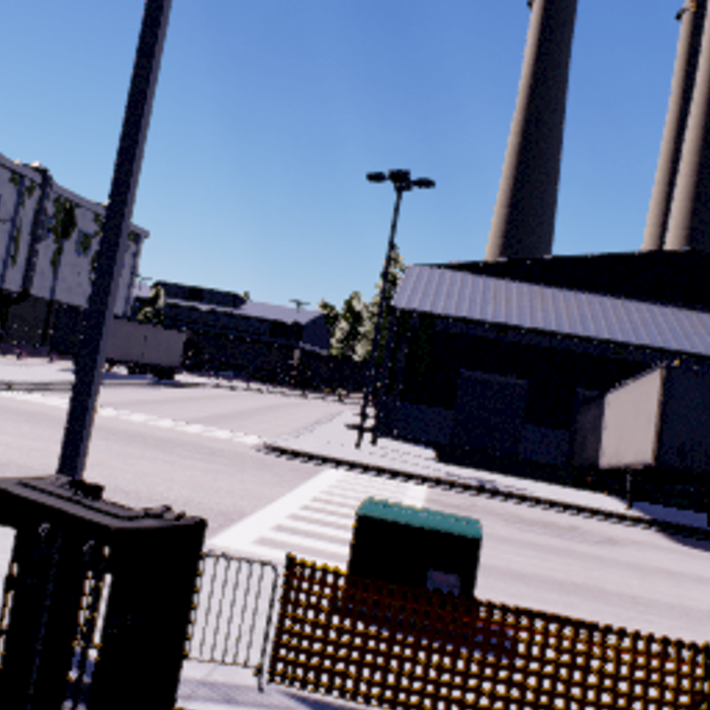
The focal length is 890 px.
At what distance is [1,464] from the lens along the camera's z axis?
1658cm

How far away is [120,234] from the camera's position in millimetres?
7326

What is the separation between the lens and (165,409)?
3799 cm

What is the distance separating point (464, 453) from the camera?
40.5 m

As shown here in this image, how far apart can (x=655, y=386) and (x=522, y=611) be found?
19288 mm

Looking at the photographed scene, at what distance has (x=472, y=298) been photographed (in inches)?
1464

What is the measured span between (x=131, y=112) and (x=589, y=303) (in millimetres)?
32982

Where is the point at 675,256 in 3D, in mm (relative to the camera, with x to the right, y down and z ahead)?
(13718, -4456, 39887)

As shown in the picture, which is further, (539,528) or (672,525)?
(672,525)

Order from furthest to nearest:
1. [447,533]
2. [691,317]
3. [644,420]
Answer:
1. [691,317]
2. [644,420]
3. [447,533]

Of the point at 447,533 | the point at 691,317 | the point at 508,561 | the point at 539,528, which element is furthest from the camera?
the point at 691,317

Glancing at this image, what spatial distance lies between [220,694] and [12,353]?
53.7 meters

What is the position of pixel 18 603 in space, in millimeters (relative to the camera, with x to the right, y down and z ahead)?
(-1001, 723, 2595)

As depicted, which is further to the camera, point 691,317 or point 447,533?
point 691,317

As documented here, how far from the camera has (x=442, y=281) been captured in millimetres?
39022

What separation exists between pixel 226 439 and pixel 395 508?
64.5 feet

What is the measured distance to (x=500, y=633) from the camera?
282 inches

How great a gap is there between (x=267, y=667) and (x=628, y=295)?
35081 mm

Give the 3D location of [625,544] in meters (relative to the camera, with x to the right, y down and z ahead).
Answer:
(6.17, 4.32, 21.81)

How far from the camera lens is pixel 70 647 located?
109 inches

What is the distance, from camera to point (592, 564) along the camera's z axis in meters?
18.1

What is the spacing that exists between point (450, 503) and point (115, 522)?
71.2ft
